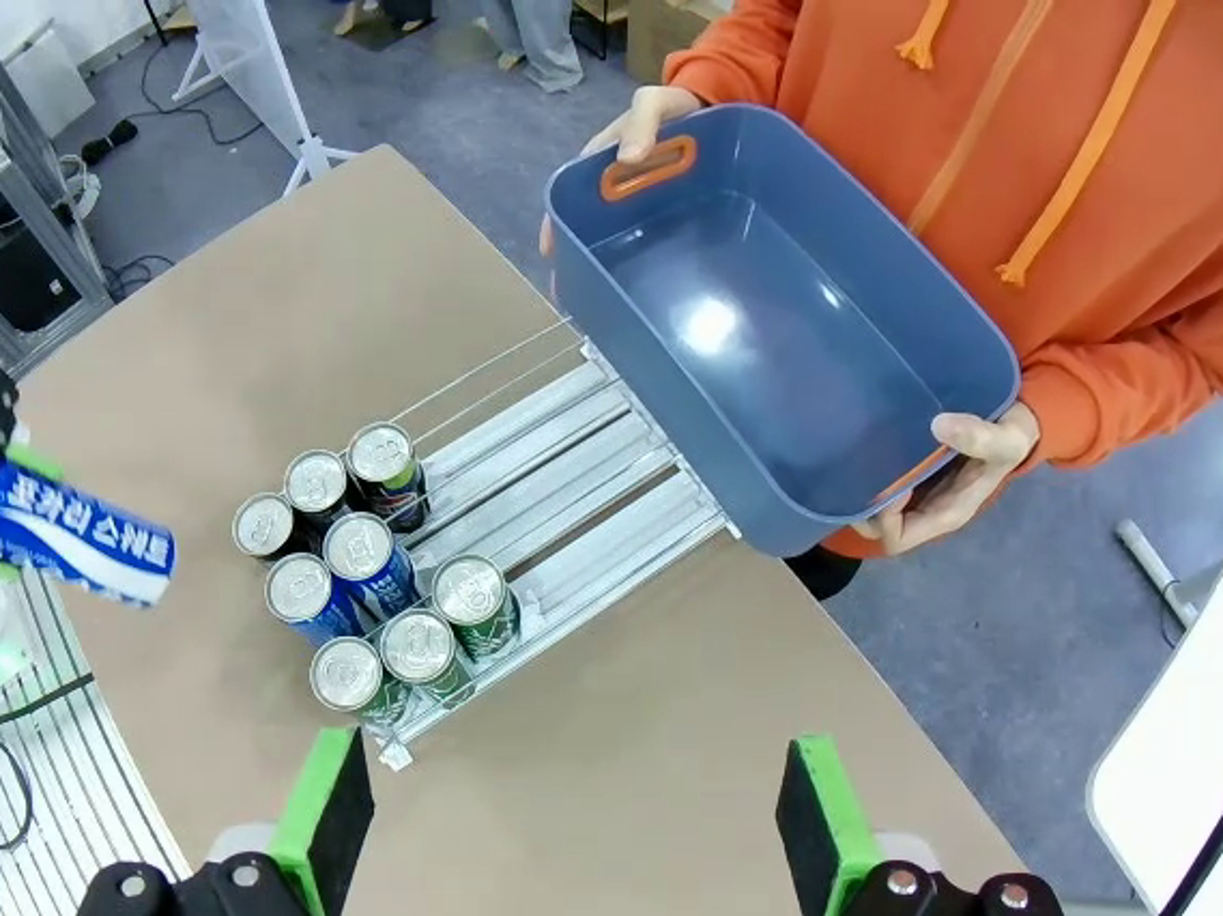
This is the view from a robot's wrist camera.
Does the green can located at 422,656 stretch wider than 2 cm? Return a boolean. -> True
